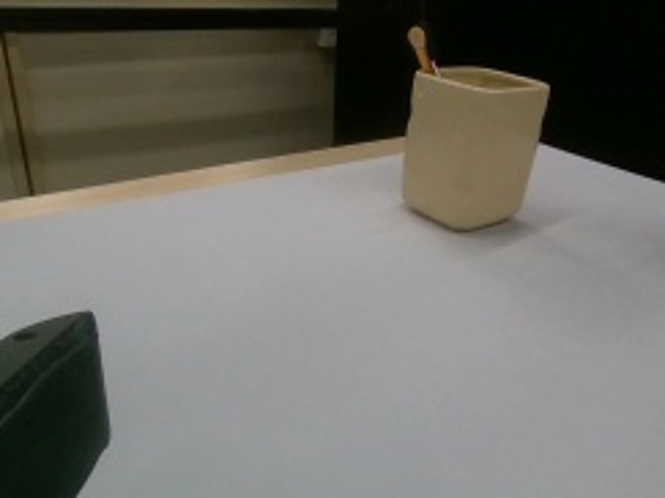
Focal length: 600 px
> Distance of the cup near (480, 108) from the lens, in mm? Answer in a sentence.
Measured from the camera, the cup near (480, 108) is 415 mm away.
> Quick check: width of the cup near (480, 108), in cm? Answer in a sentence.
The span of the cup near (480, 108) from edge to edge is 9.9 cm.
